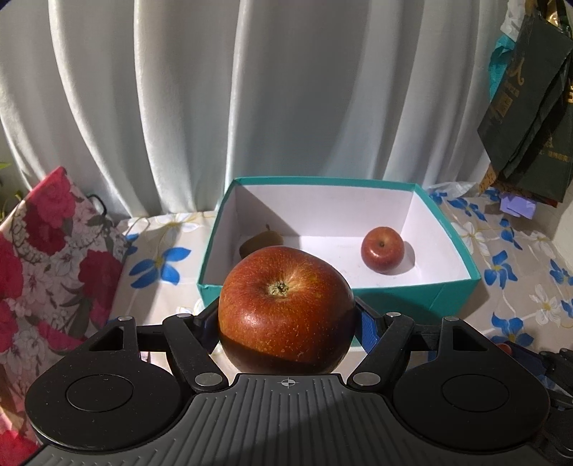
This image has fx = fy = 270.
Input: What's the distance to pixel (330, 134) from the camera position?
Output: 48.0 cm.
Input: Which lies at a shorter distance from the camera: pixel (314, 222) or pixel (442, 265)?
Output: Pixel (442, 265).
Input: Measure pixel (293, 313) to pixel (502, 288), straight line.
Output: 44.2 cm.
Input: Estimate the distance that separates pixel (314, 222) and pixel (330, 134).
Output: 18.3 cm.
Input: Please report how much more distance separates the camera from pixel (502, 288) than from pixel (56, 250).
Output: 8.4 cm.
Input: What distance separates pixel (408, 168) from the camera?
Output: 54.7 cm.
